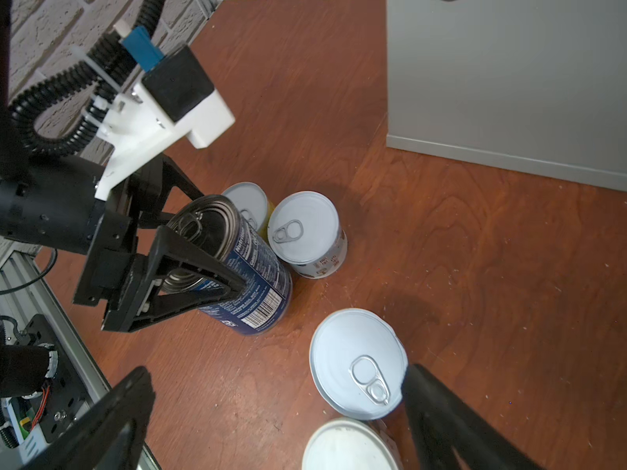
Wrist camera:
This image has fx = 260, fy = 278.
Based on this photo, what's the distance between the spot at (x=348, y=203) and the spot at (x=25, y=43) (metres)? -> 0.631 m
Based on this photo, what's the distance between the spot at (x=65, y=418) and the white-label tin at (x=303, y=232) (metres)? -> 0.399 m
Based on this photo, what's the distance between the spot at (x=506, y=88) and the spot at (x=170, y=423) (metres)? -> 0.453 m
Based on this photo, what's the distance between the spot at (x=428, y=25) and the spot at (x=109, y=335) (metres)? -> 0.504 m
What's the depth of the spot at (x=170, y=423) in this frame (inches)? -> 11.5 in
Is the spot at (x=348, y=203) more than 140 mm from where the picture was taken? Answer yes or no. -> yes
